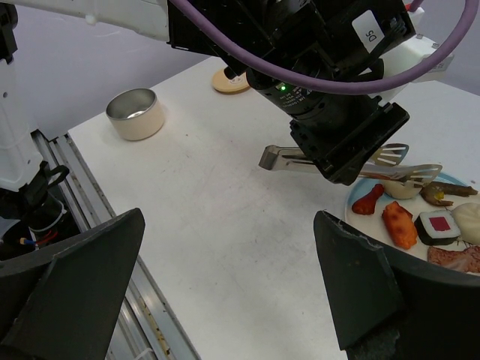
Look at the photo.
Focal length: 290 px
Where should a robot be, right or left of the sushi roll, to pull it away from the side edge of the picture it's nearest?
Left
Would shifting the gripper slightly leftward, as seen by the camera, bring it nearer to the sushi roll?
No
